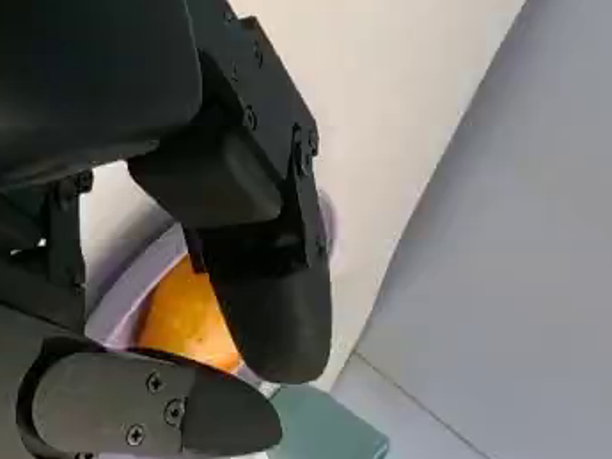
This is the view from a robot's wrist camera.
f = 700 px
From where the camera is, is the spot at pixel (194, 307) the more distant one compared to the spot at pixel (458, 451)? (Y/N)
N
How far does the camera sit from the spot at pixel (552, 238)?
about 0.545 metres
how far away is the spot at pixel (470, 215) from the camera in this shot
about 0.579 metres
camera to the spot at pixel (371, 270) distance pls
about 0.593 metres
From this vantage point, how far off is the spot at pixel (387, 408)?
about 0.661 metres
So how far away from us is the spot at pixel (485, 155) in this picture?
about 0.564 metres
